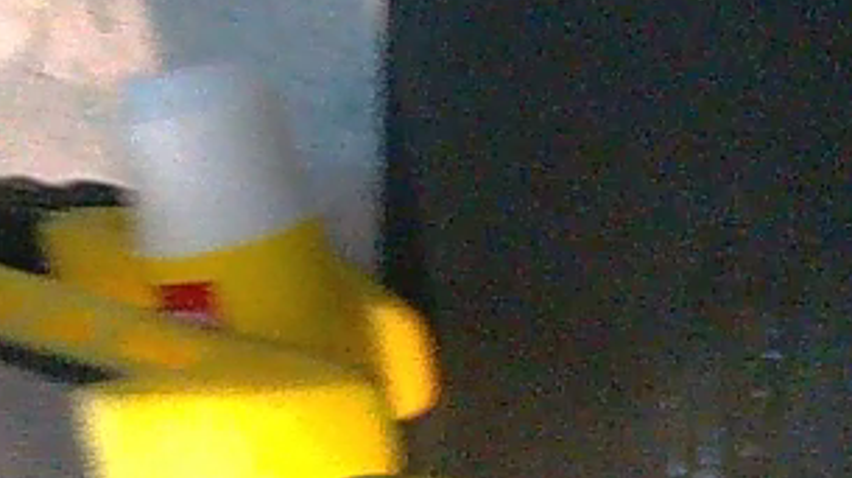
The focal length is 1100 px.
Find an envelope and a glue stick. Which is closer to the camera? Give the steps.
Envelope: at (833, 233), depth ≈ 11.8 cm
Glue stick: at (213, 216), depth ≈ 14.0 cm
Depths: 11.8 < 14.0
Closer: envelope
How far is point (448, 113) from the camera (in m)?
0.167
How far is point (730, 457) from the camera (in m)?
0.129
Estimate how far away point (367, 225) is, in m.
0.184
